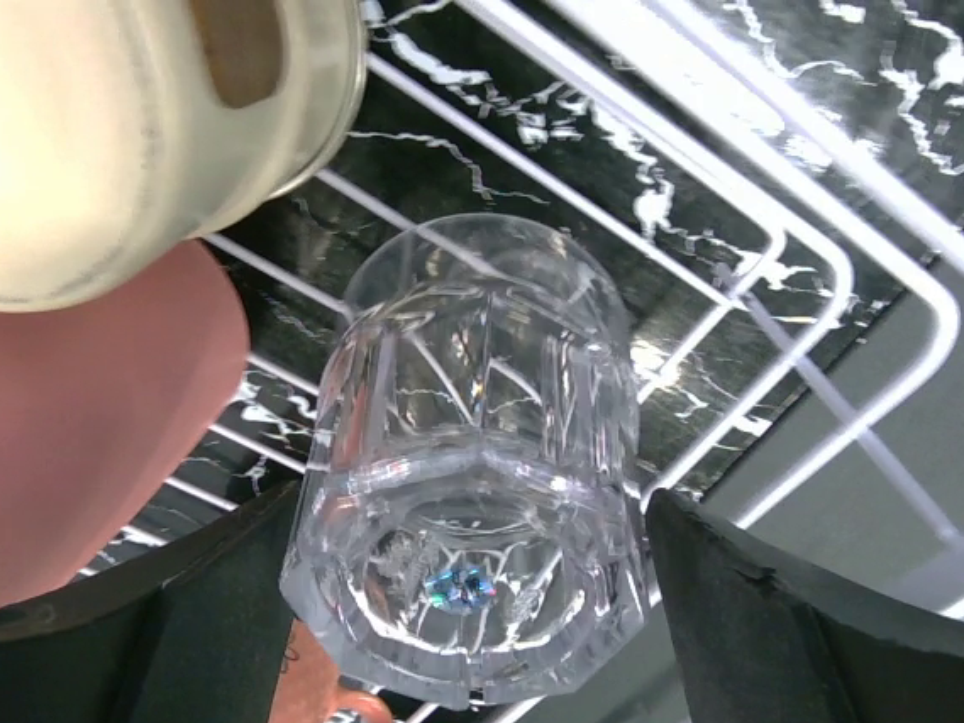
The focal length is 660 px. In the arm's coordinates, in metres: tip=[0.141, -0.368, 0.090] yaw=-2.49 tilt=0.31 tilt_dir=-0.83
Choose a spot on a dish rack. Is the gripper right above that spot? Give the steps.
Dish rack: pixel (646, 33)
Going straight down, the gripper lands at: (480, 498)
Offset right in the image ~ 0.039 m
Offset up in the image ~ 0.090 m
Image right, in the arm's axes = (cos(yaw), sin(yaw)) = (cos(-2.49), sin(-2.49)) = (-0.795, -0.606)
Image up, in the arm's axes = (-sin(yaw), cos(yaw)) = (0.606, -0.795)
Move = offset right * image right + offset up * image up = 0.039 * (-0.795, -0.606) + 0.090 * (0.606, -0.795) = (0.024, -0.095) m
Target = tip + move = (0.141, -0.368) + (0.024, -0.095) = (0.165, -0.463) m
Length of the move = sqrt(0.024**2 + (-0.095)**2) = 0.098 m
Lined up (within 0.02 m)? 0.098 >= 0.02, so no
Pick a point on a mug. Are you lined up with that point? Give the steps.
Mug: pixel (310, 695)
Going straight down, the gripper lands at: (480, 498)
Offset right in the image ~ -0.055 m
Offset up in the image ~ -0.098 m
Image right, in the arm's axes = (cos(yaw), sin(yaw)) = (cos(-2.49), sin(-2.49)) = (-0.795, -0.606)
Image up, in the arm's axes = (-sin(yaw), cos(yaw)) = (0.606, -0.795)
Move = offset right * image right + offset up * image up = -0.055 * (-0.795, -0.606) + (-0.098) * (0.606, -0.795) = (-0.016, 0.111) m
Target = tip + move = (0.141, -0.368) + (-0.016, 0.111) = (0.125, -0.257) m
Length of the move = sqrt((-0.016)**2 + 0.111**2) = 0.112 m
Lined up (within 0.02 m)? 0.112 >= 0.02, so no
